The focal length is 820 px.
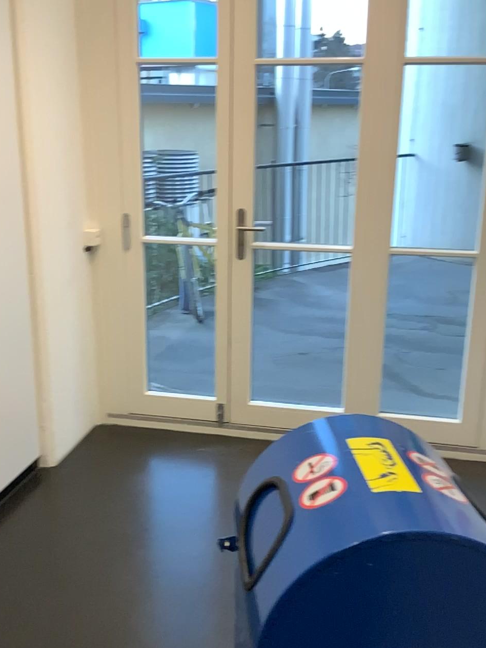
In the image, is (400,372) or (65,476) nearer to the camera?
(65,476)

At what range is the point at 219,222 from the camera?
12.3 feet

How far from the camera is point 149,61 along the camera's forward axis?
3.80 m

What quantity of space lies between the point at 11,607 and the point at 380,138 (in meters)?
2.30

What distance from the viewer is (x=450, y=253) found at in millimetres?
3576

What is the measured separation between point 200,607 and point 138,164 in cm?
213

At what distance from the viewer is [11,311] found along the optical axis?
3275mm

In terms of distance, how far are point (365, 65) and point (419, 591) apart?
2867 mm

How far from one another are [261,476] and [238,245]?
2.61 metres

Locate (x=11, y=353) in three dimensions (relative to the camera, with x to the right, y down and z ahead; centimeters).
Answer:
(-94, 12, 329)

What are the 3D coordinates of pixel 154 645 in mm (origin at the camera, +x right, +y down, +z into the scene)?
(-266, 961, 2397)

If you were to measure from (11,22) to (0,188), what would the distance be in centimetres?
63

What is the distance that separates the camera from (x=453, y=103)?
3452 mm

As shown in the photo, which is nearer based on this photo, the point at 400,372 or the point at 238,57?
the point at 238,57

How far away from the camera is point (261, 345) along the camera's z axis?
4.60 meters

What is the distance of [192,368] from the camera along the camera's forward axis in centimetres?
422

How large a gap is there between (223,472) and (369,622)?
2.62m

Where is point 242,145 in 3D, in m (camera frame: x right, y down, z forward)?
(0.00, -0.78, 3.63)

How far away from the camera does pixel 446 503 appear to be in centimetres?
101

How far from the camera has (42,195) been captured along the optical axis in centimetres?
340
